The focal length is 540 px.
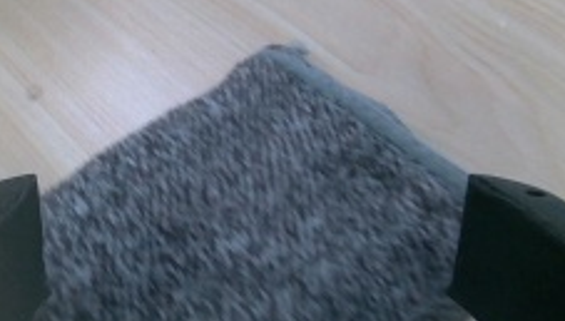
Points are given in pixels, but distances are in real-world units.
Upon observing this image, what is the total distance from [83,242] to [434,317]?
0.286 ft

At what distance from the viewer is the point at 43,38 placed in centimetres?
18.7

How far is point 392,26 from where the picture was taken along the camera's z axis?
19.5cm

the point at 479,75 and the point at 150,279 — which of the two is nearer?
the point at 150,279

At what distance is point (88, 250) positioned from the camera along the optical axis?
0.135 meters

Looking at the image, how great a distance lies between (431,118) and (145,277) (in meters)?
0.103

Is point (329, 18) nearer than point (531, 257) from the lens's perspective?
No

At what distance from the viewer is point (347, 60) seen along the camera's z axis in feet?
0.616

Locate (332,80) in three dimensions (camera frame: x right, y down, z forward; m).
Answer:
(0.015, -0.026, 0.180)

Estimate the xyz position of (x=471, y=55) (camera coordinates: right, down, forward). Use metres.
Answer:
(0.061, -0.034, 0.190)

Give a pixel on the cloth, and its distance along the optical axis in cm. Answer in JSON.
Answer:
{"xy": [260, 210], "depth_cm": 14.7}

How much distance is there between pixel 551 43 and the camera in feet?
0.636

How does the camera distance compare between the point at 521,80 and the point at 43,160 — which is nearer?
the point at 43,160

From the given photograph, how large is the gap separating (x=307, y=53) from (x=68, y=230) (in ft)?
0.324

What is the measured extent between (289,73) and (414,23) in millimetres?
50

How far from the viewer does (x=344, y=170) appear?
0.512ft

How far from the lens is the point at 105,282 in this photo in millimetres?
129

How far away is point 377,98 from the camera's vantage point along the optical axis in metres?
0.182
